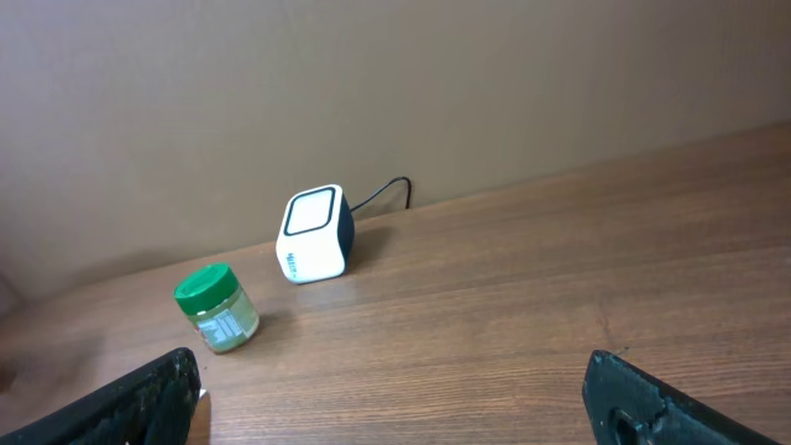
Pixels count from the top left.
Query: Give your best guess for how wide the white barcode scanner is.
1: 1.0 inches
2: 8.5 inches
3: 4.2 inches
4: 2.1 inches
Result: 3
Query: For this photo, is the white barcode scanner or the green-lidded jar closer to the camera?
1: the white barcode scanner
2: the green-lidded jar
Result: 2
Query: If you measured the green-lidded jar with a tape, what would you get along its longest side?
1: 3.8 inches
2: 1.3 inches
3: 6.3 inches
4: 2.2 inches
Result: 1
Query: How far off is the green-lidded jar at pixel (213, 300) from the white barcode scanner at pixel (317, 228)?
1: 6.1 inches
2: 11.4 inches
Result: 1
